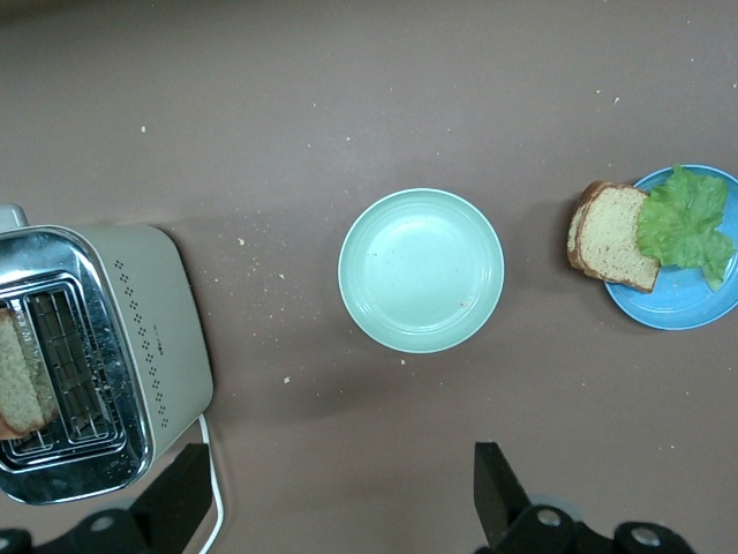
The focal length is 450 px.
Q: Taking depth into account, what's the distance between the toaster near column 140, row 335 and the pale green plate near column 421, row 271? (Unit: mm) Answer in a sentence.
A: In the real scene, the toaster near column 140, row 335 and the pale green plate near column 421, row 271 are separated by 315 millimetres, point to point.
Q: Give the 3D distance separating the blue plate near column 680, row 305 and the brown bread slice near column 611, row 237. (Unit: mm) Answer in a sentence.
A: The distance separating the blue plate near column 680, row 305 and the brown bread slice near column 611, row 237 is roughly 152 millimetres.
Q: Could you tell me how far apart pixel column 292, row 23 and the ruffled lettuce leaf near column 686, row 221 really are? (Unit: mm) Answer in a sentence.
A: The 3D distance between pixel column 292, row 23 and the ruffled lettuce leaf near column 686, row 221 comes to 500 millimetres.
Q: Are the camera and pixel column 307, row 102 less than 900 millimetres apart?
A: yes
